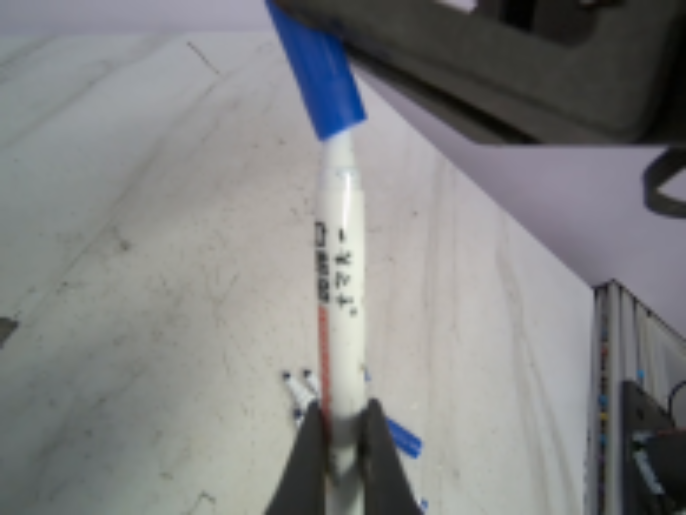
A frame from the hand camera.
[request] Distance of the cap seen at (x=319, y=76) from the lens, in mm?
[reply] 67 mm.
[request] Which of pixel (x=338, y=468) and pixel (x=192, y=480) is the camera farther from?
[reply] Pixel (x=192, y=480).
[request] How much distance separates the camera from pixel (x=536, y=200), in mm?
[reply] 537 mm.
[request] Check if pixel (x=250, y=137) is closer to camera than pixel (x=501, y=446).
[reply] No.
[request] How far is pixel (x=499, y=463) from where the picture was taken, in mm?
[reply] 266 mm.
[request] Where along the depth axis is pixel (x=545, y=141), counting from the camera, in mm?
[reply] 70 mm.
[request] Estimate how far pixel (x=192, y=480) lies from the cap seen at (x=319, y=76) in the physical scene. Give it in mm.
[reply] 221 mm.
